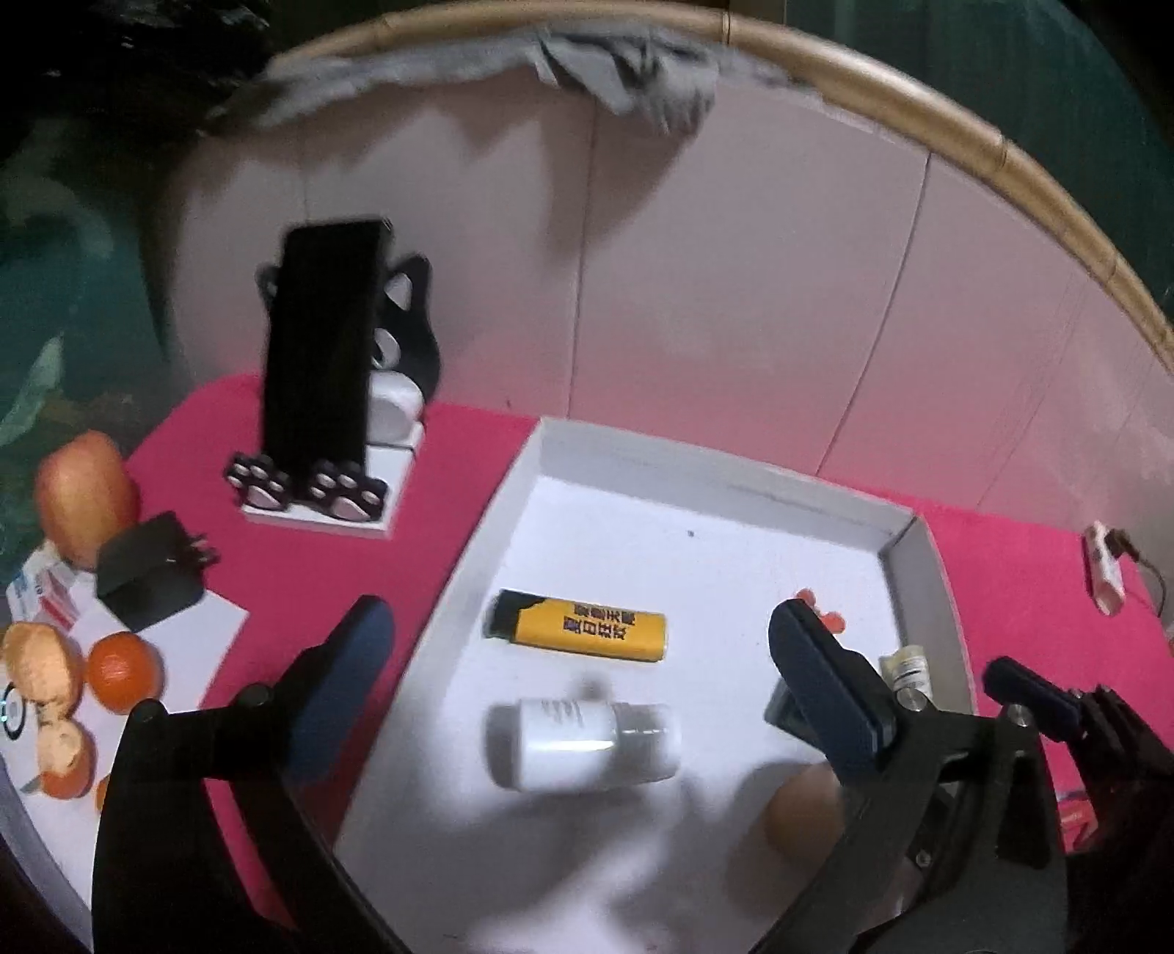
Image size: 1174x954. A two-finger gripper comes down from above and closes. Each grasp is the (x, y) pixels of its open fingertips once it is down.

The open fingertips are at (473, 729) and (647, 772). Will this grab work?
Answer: No

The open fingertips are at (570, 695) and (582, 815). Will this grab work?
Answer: Yes

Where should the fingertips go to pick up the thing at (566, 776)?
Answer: [[591, 691], [593, 822]]

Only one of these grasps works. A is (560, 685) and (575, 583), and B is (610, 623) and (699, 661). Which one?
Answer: A

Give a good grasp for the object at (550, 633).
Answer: [[572, 677], [583, 592]]

